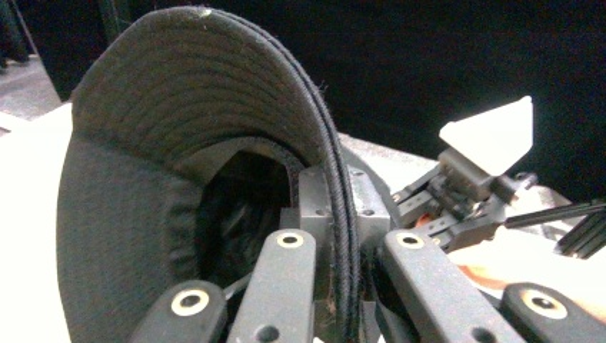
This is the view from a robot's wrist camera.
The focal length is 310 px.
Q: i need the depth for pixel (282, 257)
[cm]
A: 6.7 centimeters
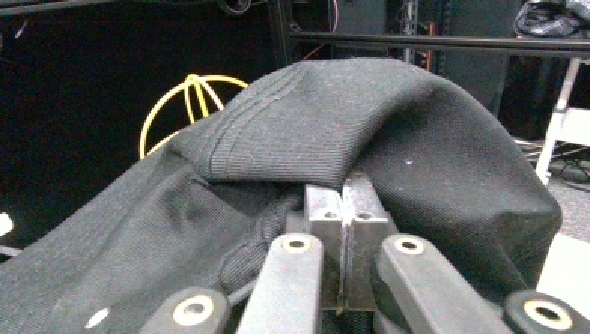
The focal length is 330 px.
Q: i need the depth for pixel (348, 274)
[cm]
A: 8.1 centimeters
